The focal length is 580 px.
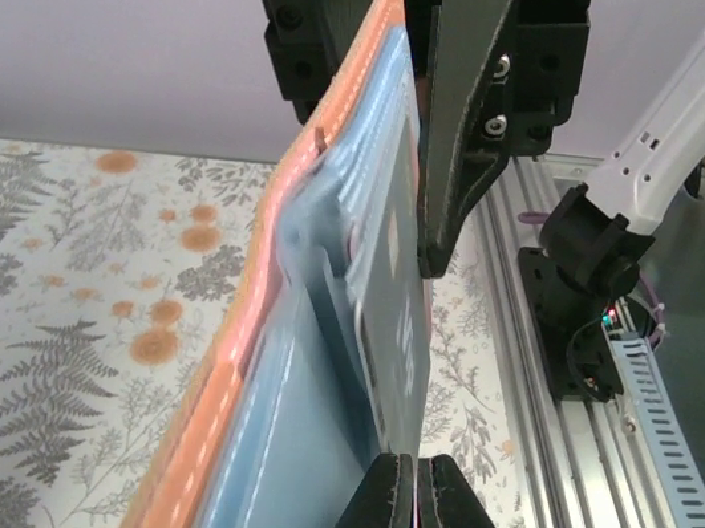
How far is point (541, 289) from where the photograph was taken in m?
0.58

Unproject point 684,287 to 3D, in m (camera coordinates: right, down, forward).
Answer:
(0.386, 0.027, 0.631)

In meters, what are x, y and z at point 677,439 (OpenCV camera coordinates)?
(0.294, 0.159, 0.487)

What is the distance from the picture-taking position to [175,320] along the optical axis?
55.2cm

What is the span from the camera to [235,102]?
2.542 feet

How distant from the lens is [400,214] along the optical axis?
0.381ft

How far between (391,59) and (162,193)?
0.62 meters

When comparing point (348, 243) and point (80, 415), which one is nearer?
point (348, 243)

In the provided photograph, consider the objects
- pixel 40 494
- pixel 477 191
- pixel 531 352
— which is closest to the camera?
pixel 477 191

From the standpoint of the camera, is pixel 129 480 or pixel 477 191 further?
pixel 129 480

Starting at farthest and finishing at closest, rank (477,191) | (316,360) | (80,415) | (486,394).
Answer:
1. (486,394)
2. (80,415)
3. (477,191)
4. (316,360)

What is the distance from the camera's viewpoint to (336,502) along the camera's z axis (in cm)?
8.4

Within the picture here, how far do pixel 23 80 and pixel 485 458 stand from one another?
71.4cm

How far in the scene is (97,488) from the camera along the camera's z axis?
0.44m

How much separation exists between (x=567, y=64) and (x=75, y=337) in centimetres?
49.0

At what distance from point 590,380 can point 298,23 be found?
0.45 metres

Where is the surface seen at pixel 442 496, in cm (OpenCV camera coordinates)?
(1.2, 3.0, 7.3)

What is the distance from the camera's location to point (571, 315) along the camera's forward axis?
54.0cm

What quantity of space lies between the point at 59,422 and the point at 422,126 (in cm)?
44.2

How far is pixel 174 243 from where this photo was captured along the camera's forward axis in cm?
62.6

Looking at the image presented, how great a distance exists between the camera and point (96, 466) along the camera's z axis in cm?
44.7

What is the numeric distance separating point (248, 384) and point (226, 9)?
715mm
